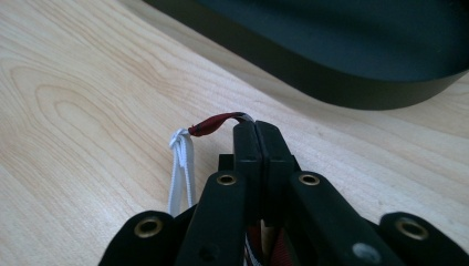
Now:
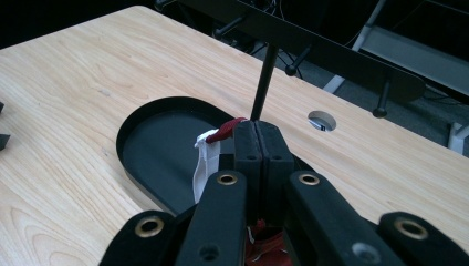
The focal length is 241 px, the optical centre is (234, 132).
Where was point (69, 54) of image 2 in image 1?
out of view
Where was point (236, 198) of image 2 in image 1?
on the gripper
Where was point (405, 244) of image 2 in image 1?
on the gripper
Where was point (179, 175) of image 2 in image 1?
out of view
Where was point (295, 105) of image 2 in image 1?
out of view
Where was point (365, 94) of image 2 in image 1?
out of view
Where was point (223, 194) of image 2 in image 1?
on the gripper
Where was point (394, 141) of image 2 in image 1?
out of view
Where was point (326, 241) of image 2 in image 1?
on the gripper
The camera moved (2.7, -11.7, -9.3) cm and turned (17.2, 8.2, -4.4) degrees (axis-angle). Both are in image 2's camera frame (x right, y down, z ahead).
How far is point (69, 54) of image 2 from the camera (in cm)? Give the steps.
Match in image 1: out of view, so can't triangulate
Estimated depth ≈ 45.7 cm
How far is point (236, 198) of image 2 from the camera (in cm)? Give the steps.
Match in image 1: it moves with the camera, so can't triangulate
Estimated depth ≈ 6.4 cm
